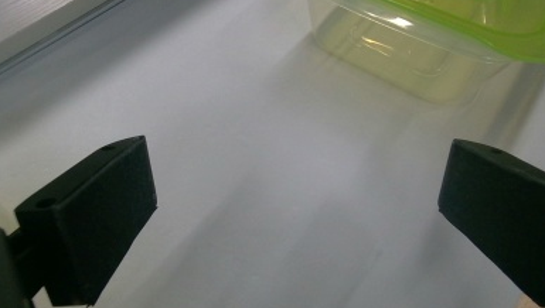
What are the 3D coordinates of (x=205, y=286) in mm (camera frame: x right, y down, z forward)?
(-25, 49, 114)

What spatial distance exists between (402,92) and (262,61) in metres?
0.074

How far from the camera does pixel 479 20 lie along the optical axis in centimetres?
17.3

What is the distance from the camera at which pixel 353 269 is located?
114 mm

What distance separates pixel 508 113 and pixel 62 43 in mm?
241

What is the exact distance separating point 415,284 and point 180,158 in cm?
10.9

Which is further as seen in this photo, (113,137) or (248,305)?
(113,137)

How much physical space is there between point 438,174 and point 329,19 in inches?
4.19

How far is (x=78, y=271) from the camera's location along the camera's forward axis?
6.3 centimetres

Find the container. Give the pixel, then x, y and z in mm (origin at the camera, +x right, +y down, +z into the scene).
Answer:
(429, 51), at (84, -55, 164)

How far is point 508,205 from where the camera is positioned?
0.206ft

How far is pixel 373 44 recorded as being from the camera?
0.168 meters

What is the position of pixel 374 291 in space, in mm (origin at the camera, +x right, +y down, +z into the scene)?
(37, 50, 111)

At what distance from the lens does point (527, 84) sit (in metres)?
0.151

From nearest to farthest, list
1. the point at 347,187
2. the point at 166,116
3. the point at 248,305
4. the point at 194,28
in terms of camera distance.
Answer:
the point at 248,305
the point at 347,187
the point at 166,116
the point at 194,28

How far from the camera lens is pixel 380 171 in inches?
5.23

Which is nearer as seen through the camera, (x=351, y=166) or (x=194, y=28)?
(x=351, y=166)

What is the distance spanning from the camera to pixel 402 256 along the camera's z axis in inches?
4.56
